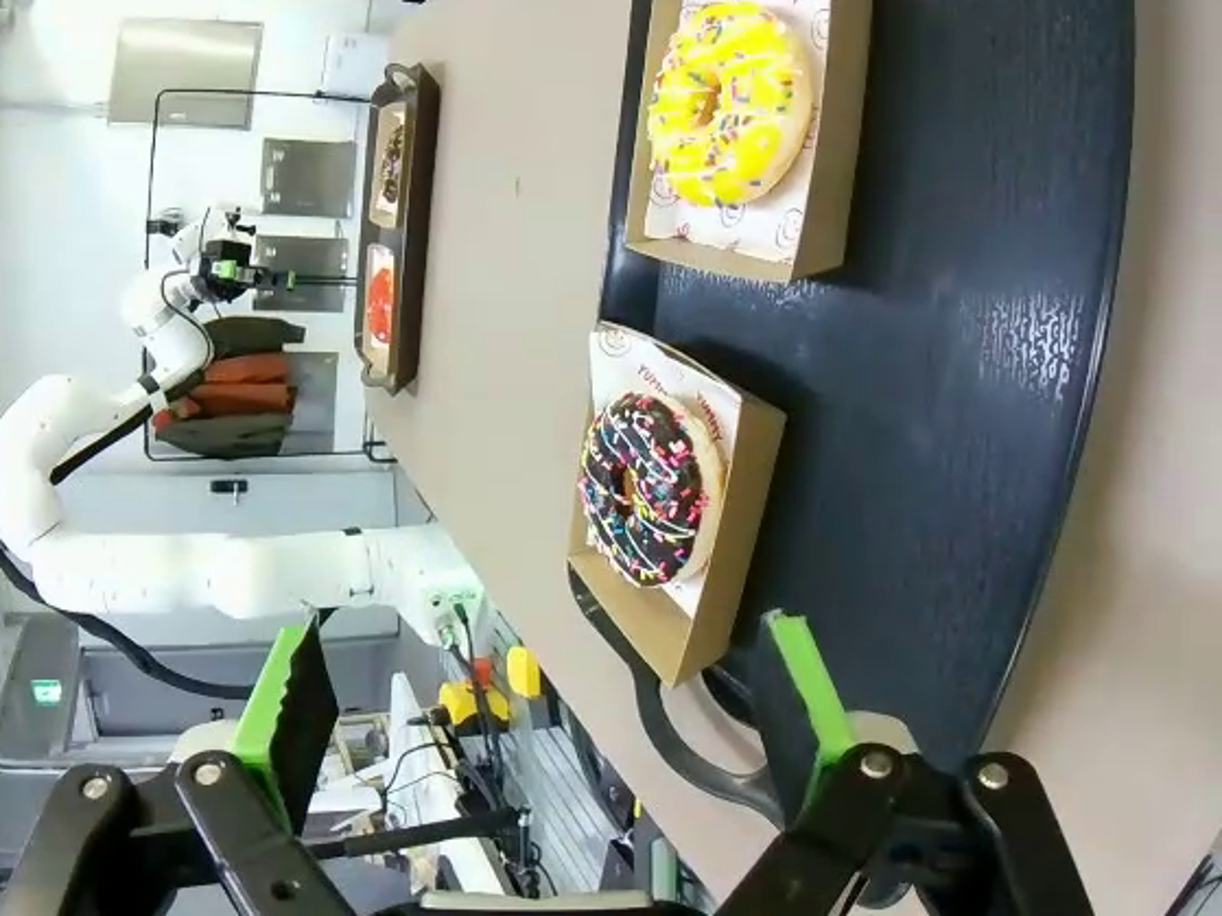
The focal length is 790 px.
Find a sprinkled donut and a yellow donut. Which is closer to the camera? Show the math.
Sprinkled donut: at (650, 460), depth ~ 36.1 cm
Yellow donut: at (733, 95), depth ~ 30.0 cm
Compare the depths: 30.0 < 36.1
Closer to the camera: yellow donut
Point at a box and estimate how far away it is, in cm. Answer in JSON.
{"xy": [788, 235], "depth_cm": 30.3}
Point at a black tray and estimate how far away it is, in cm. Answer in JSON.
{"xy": [932, 368], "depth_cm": 25.5}
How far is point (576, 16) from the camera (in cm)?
52.2
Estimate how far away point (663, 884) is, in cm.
61.3
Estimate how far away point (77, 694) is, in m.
3.591
